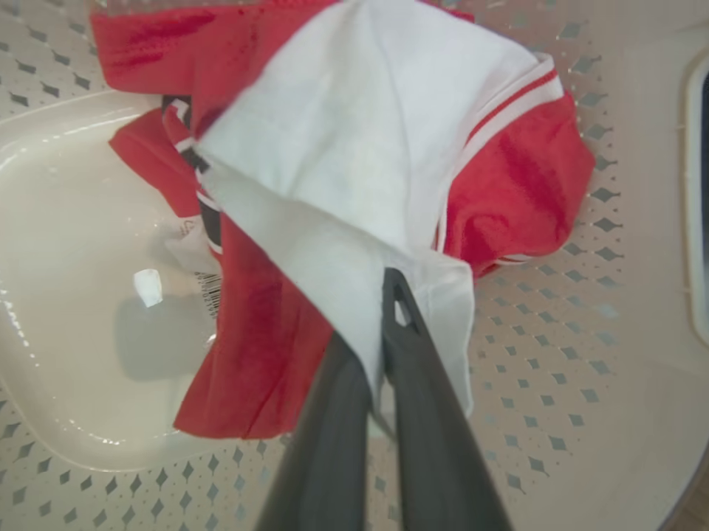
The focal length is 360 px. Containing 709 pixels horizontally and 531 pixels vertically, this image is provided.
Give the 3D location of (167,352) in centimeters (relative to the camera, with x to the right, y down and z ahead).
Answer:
(-10.1, 4.7, 20.5)

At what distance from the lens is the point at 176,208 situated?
0.555ft

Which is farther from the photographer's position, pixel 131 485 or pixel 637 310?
pixel 131 485

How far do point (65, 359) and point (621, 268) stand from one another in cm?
26.3

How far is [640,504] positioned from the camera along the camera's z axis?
0.114 metres

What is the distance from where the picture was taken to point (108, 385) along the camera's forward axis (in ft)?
0.651

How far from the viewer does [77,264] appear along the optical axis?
0.622ft

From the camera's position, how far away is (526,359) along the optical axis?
17.5 centimetres

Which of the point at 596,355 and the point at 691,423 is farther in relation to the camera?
the point at 596,355

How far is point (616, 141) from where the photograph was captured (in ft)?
0.388

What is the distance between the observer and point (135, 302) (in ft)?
0.651

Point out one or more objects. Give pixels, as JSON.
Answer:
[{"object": "clothing", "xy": [361, 133]}]

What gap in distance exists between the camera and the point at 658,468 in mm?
115

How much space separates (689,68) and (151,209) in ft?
0.745

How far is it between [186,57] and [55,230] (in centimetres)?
12.1

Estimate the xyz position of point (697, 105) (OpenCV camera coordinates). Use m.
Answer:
(0.103, -0.049, 0.094)

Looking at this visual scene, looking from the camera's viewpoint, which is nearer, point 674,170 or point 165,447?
point 674,170

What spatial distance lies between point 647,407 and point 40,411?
0.885ft
